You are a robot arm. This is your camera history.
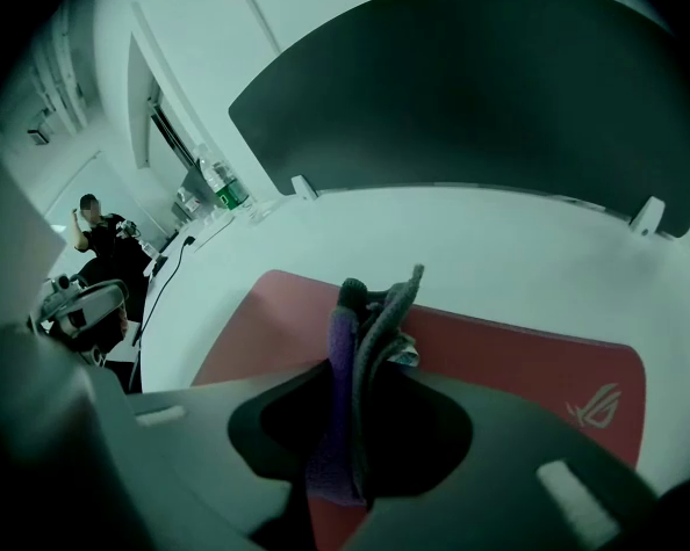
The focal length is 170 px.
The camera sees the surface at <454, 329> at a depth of 0.114 m.
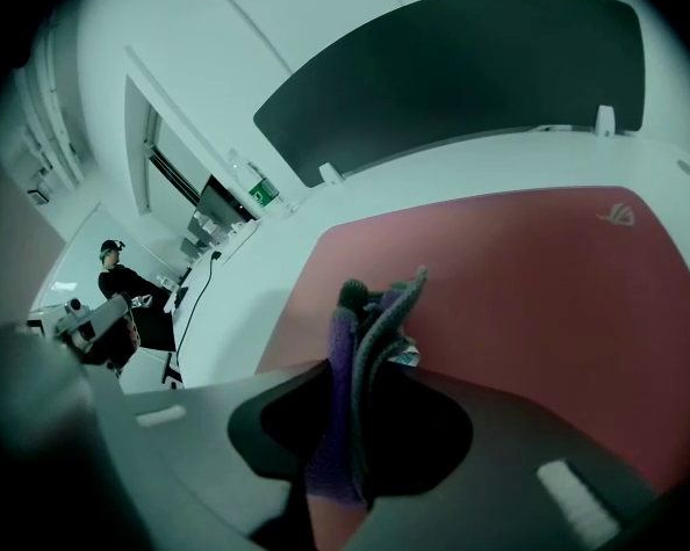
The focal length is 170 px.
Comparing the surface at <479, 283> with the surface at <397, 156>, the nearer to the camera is the surface at <479, 283>.
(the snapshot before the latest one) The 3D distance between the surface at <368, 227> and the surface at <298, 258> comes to 0.107 m.
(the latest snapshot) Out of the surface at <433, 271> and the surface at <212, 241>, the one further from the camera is the surface at <212, 241>.
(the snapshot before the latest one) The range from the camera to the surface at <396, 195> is 0.254 m.
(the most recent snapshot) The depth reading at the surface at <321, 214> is 0.347 m.
